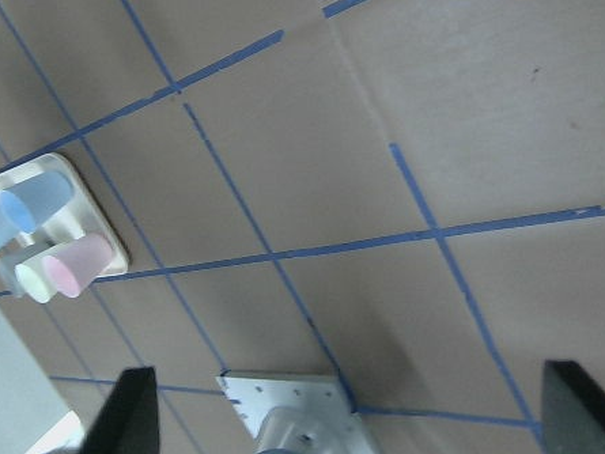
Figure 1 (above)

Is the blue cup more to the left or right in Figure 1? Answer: Left
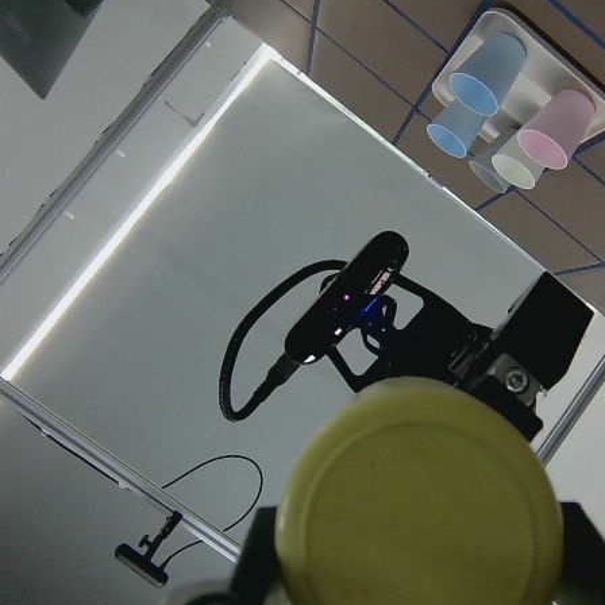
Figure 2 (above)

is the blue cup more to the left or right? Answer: Right
